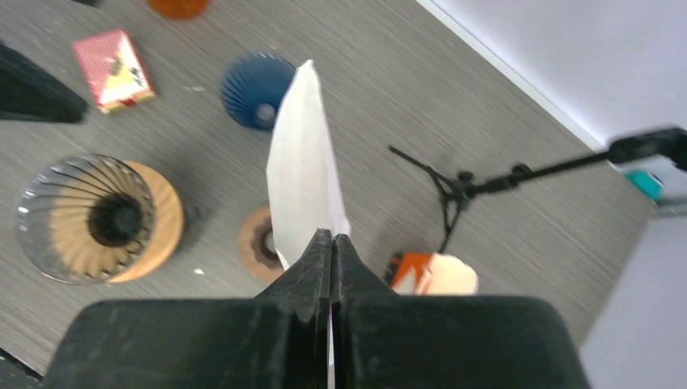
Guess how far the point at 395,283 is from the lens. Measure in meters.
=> about 0.426 m
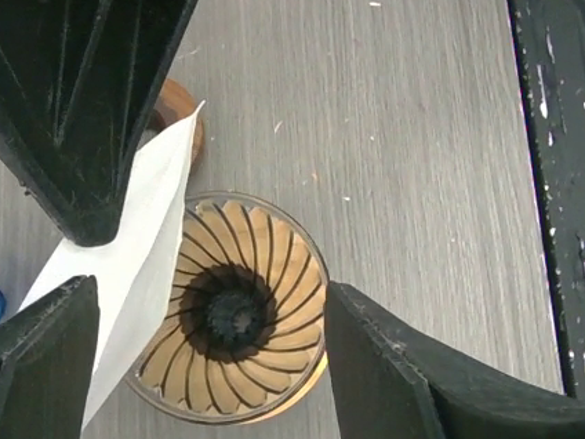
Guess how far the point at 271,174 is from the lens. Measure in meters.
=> about 0.449 m
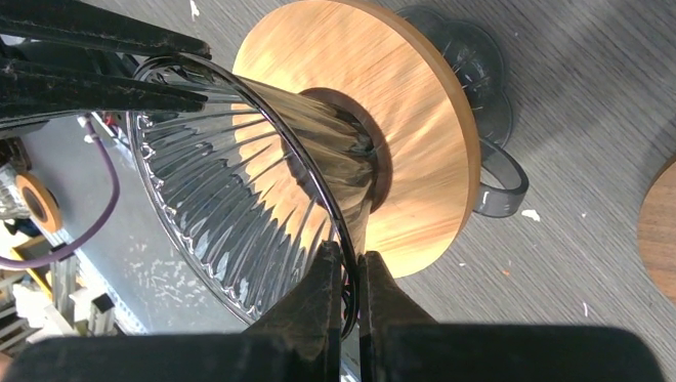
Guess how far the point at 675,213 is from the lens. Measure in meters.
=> about 0.173 m
